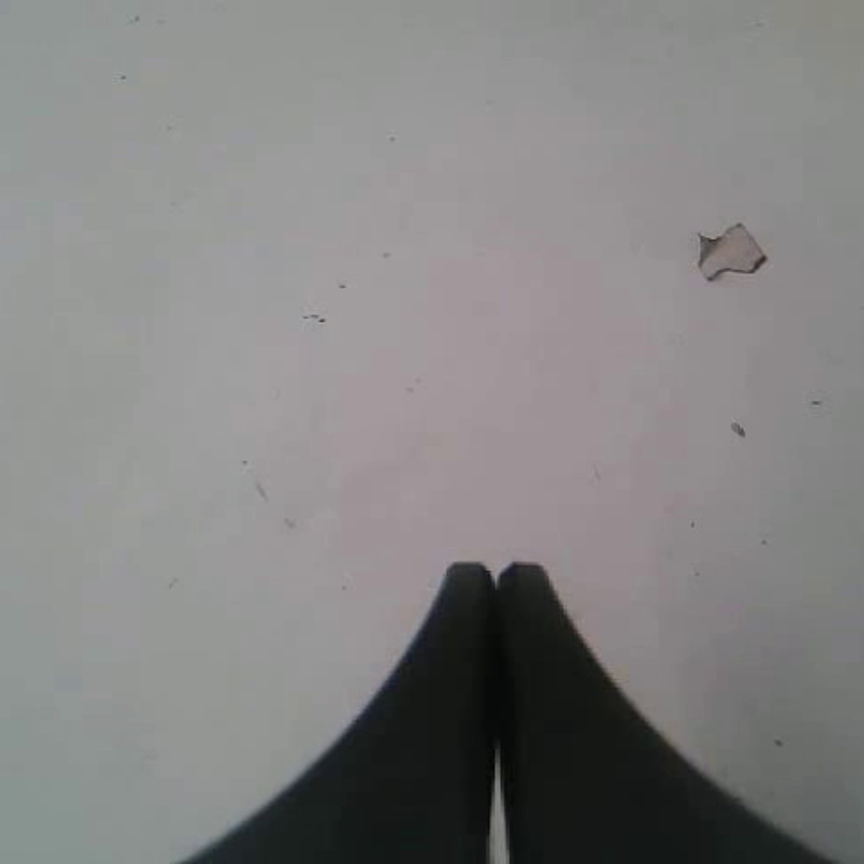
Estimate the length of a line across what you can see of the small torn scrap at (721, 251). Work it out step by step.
True size ≈ 1.8 cm
Endpoints: (699, 256), (757, 245)
Apparent size = √((757 − 699)² + (256 − 245)²) = 59 px
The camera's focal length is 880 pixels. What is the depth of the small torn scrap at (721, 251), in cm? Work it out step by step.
Distance from the camera = focal length × true size / apparent size = 880 × 1.8 / 59 = 26.8 cm
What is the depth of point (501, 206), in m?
0.312
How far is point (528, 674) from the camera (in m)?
0.087
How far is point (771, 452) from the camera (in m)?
0.230
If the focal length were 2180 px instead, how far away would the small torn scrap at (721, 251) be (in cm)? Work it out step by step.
Distance from the camera = focal length × true size / apparent size = 2180 × 1.8 / 59 = 66.5 cm
